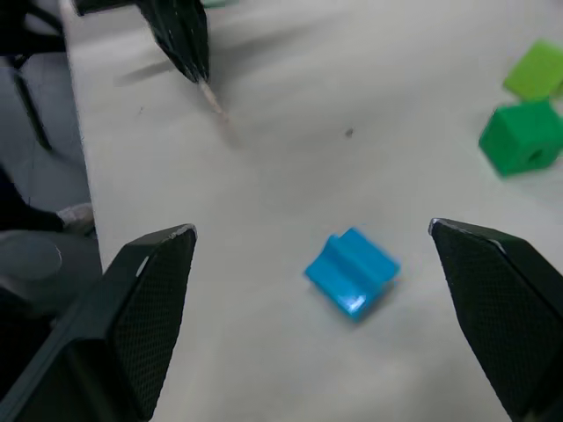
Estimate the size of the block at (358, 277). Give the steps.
True size ≈ 3.2 cm
Opposite edges: (323, 248), (380, 296)
Apparent size = √((380 - 323)² + (296 - 248)²) = 75 px
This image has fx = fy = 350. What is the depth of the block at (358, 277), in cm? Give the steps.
Depth = focal length · true size / apparent size = 350 · 3.2 / 75 = 14.9 cm
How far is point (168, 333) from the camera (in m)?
0.08
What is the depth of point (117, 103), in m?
0.26
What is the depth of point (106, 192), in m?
0.21
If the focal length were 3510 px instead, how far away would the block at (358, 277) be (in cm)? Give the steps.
Depth = focal length · true size / apparent size = 3510 · 3.2 / 75 = 149.8 cm
